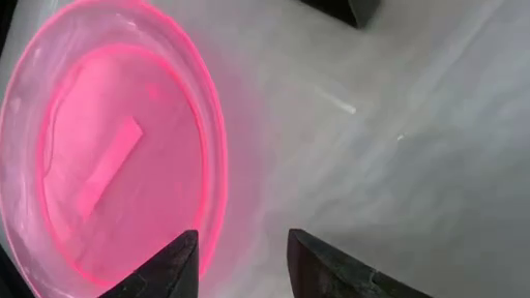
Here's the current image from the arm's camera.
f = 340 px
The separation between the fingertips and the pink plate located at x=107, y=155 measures 3.9 inches.
